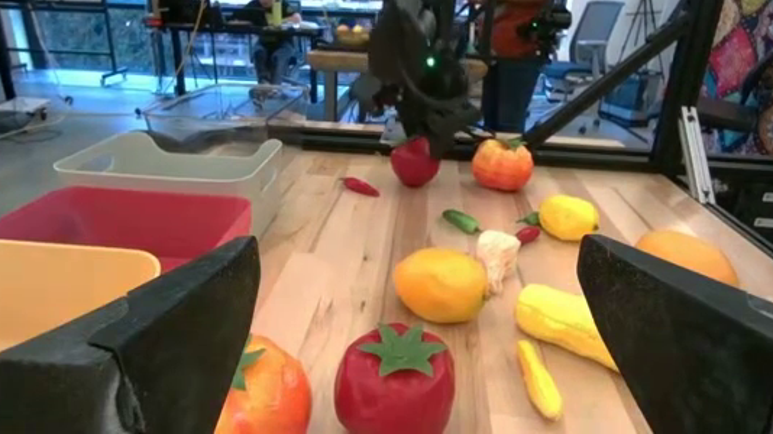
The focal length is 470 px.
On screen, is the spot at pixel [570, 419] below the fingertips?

Yes.

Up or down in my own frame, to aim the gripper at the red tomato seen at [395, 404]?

Down.

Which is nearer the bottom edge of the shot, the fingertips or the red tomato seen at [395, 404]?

The red tomato seen at [395, 404].

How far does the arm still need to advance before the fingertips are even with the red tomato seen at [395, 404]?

Approx. 3.2 inches.

